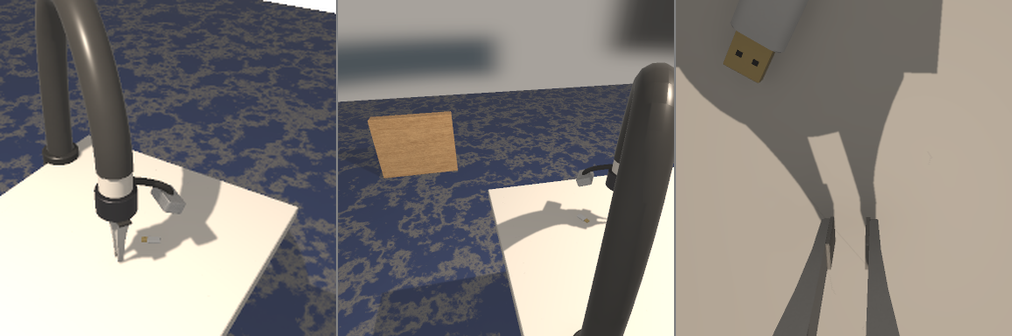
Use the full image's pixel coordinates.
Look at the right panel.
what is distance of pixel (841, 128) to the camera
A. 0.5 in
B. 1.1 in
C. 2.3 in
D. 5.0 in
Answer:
D
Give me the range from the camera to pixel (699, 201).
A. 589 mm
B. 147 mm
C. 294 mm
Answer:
B
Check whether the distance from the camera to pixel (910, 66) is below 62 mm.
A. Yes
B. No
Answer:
B
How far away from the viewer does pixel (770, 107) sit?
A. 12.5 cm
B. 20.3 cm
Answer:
A
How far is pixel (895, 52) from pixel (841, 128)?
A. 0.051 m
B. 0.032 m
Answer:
B
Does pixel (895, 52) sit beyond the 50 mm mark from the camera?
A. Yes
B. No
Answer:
A
